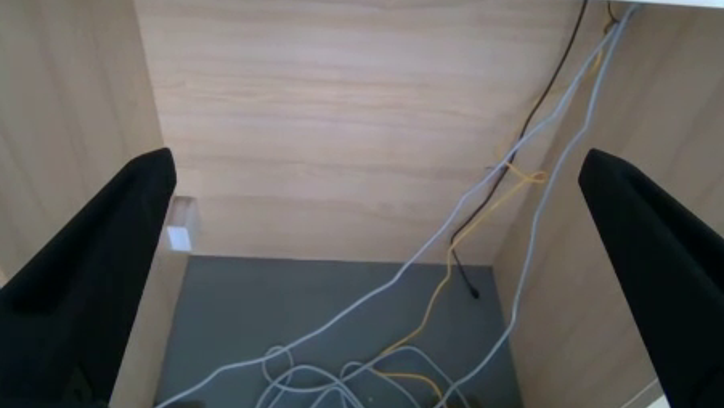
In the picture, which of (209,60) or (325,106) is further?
(325,106)

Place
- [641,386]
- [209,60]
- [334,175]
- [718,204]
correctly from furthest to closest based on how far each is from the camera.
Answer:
1. [334,175]
2. [209,60]
3. [641,386]
4. [718,204]

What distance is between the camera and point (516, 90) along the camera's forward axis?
35.03 inches

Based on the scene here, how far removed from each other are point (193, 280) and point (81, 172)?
548 millimetres

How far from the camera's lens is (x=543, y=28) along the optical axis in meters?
0.804

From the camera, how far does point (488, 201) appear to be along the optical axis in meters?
1.089

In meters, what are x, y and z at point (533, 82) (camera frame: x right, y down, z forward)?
(0.284, -0.200, 0.880)

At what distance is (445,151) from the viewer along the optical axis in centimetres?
98.5

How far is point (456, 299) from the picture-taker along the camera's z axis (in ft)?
3.903

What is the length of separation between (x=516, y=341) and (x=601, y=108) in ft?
1.704

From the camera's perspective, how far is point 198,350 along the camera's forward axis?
1053mm

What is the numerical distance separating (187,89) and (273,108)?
0.471 feet

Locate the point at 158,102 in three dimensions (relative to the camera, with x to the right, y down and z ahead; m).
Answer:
(-0.338, -0.167, 0.852)

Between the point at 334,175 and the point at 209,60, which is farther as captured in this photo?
the point at 334,175

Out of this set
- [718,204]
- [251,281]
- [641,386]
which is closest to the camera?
[718,204]

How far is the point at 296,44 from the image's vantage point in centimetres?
79.5

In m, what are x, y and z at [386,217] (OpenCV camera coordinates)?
(0.049, 0.031, 1.117)

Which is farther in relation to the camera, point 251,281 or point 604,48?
point 251,281

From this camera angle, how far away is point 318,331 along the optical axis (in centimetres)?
110.6

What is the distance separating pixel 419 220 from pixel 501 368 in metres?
0.348

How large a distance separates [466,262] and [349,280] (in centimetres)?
27.8

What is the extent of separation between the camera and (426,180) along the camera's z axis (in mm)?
1040

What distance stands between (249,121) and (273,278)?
0.404 metres
